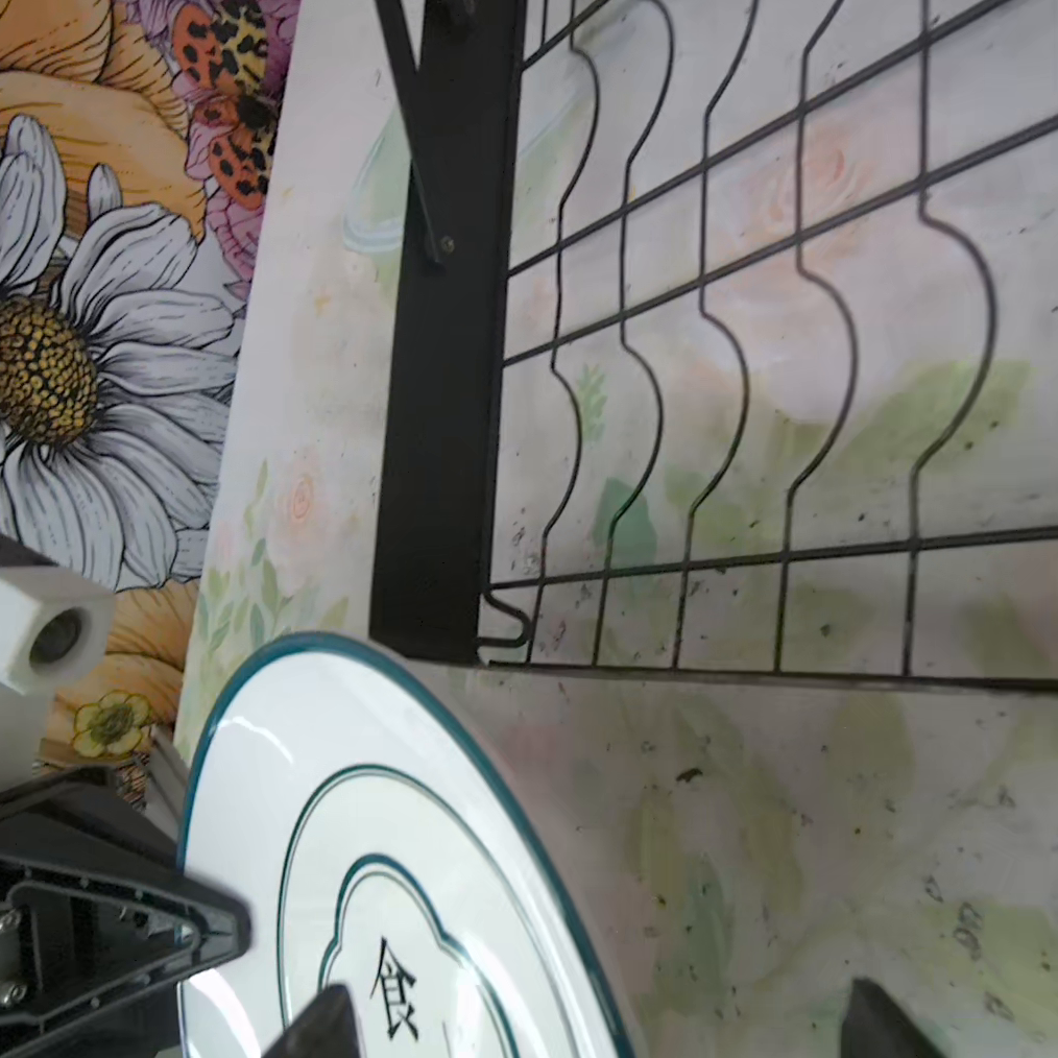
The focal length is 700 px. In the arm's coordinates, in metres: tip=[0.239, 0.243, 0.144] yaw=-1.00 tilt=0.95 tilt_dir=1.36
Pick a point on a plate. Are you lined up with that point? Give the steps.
Plate: at (356, 816)
Going straight down, the gripper lands at: (604, 1017)
Error right in the image ≈ -0.097 m
Error up in the image ≈ 0.017 m
Image right, in the arm's axes = (cos(yaw), sin(yaw)) = (cos(-1.00), sin(-1.00)) = (0.540, -0.841)
Image up, in the arm's axes = (-sin(yaw), cos(yaw)) = (0.841, 0.540)
Move = error right * image right + error up * image up = -0.097 * (0.540, -0.841) + 0.017 * (0.841, 0.540) = (-0.038, 0.091) m
Goal = tip + move = (0.239, 0.243) + (-0.038, 0.091) = (0.201, 0.334) m
Distance to move = sqrt((-0.038)^2 + 0.091^2) = 0.099 m
Lined up (within 0.02 m)? 0.099 >= 0.02, so no
